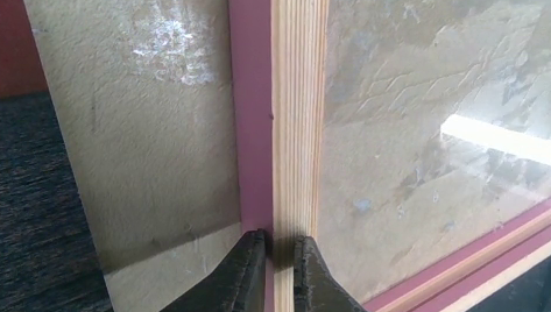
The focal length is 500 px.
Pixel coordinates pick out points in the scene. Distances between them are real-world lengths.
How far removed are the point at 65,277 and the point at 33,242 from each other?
0.014m

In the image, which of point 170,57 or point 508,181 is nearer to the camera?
point 170,57

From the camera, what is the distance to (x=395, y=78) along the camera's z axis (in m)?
0.165

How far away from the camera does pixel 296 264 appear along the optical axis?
116 millimetres

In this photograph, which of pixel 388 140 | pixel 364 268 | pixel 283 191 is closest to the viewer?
pixel 283 191

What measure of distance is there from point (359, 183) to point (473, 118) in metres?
0.061

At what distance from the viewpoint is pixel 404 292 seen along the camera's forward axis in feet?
0.775

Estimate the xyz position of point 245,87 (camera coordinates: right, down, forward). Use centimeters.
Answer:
(-0.8, -1.7, 12.9)

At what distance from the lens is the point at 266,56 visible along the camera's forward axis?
0.386 feet

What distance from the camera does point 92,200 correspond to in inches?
5.01

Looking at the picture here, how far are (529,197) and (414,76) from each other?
150mm

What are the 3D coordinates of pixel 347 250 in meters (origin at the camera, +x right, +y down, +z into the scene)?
(0.029, 0.038, 0.199)

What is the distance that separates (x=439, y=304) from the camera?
0.818 ft

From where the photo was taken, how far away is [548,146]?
0.254 metres

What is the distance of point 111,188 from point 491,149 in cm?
16.9

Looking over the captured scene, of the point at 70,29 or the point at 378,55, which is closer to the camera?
the point at 70,29

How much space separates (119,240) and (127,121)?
0.116ft

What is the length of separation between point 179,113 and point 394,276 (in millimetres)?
146

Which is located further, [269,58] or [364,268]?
[364,268]

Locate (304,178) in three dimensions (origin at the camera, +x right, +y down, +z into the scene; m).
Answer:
(0.008, 0.006, 0.140)

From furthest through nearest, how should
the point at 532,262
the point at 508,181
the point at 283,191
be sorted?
the point at 532,262 > the point at 508,181 > the point at 283,191

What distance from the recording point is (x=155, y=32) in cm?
11.5

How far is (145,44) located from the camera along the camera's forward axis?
0.378ft
